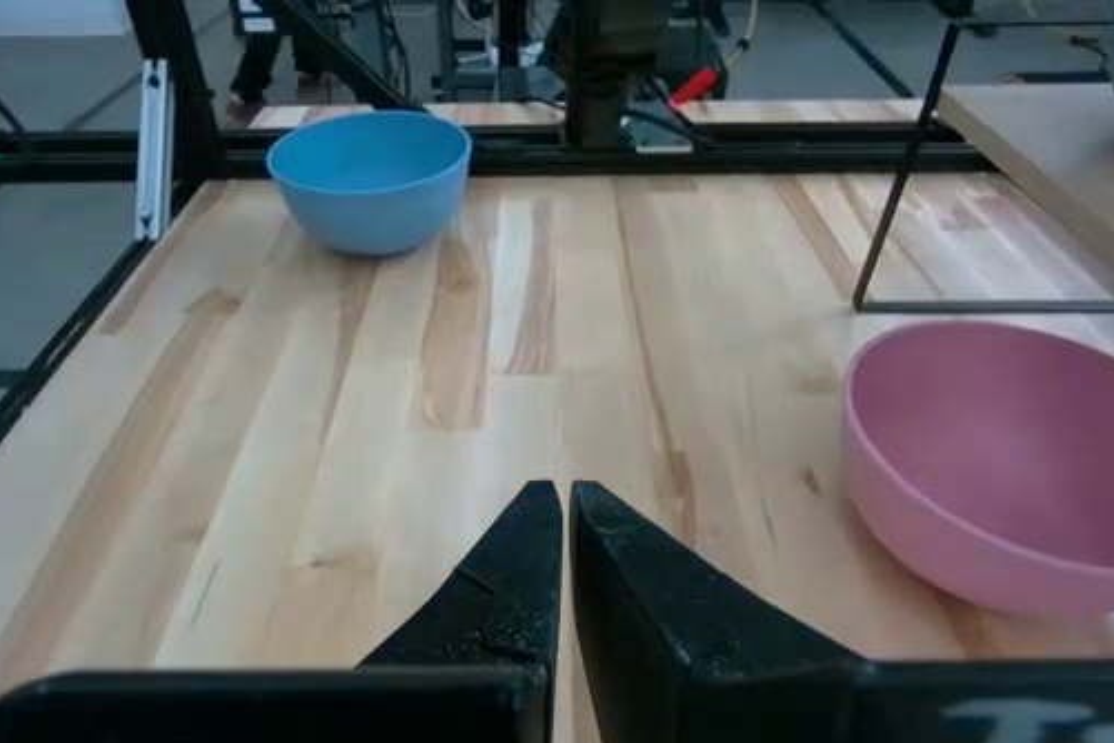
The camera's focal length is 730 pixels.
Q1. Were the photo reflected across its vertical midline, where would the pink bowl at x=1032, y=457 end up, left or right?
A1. Left.

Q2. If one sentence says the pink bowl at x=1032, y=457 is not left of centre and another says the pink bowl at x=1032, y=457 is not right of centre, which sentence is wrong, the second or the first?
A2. The second.

